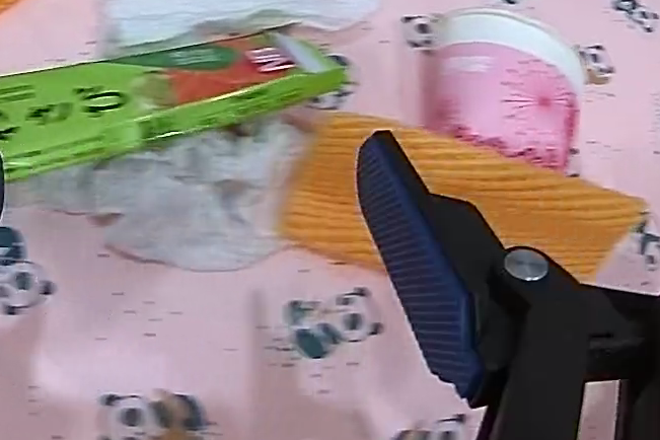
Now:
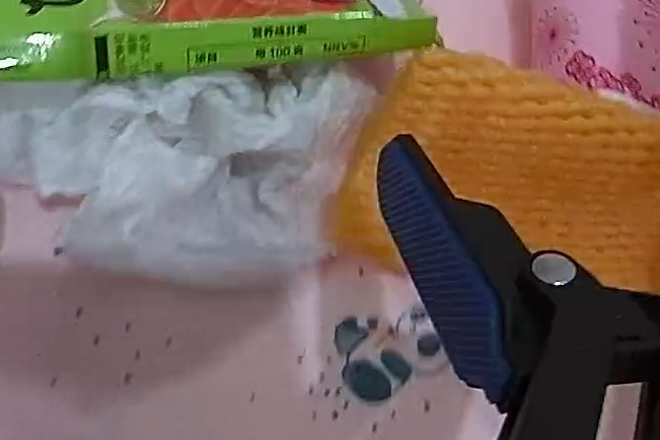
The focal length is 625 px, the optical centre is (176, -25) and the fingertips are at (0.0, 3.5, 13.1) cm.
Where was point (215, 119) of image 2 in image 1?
[204, 161]
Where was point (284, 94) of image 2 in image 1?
[247, 143]
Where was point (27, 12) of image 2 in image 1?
[90, 116]
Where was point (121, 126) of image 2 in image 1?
[144, 169]
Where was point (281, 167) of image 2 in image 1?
[248, 191]
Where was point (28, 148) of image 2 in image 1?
[87, 186]
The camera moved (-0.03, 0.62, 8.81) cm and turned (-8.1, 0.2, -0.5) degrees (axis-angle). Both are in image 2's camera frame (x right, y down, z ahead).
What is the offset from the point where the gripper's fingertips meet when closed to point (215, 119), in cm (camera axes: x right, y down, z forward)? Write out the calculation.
Same point in image 1: (204, 161)
Lens distortion: too large to triangulate
Depth ≈ 14.1 cm
Right of the camera = (x - centre x) · depth / focal length = (215 - 176) · 14.1 / 625 = 0.9 cm
Down from the camera = (y - centre y) · depth / focal length = (119 - (-25)) · 14.1 / 625 = 3.2 cm
Offset = (right, down, depth) - fingertips = (0.9, 3.2, 14.1) - (0.0, 3.5, 13.1) = (0.9, -0.3, 1.0) cm
If I closed now, would that point be between the fingertips? maybe
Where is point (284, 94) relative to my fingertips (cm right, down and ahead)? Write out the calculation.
Same point in image 1: (247, 143)
Lens distortion: small
Without the rotation = (247, 143) rotated by (8.1, -0.2, 0.5) degrees = (242, 52)
Disparity in x = 242 - 284 = -42 px
Pixels from centre = 242 - 176 = 66 px
Depth = (focal length · move right - pixels from centre · move ahead) / disparity = (625 · (-0.03) - 66 · 8.81) / (-42) = (-18.75 - 581.46) / (-42) = -600.21 / (-42) = 14.3 cm
Right of the camera = (x - centre x) · depth / focal length = (284 - 176) · 14.3 / 625 = 2.5 cm
Down from the camera = (y - centre y) · depth / focal length = (94 - (-25)) · 14.3 / 625 = 2.7 cm
Offset = (right, down, depth) - fingertips = (2.5, 2.7, 14.3) - (0.0, 3.5, 13.1) = (2.5, -0.8, 1.2) cm
If I closed now, would that point be between the fingertips? maybe
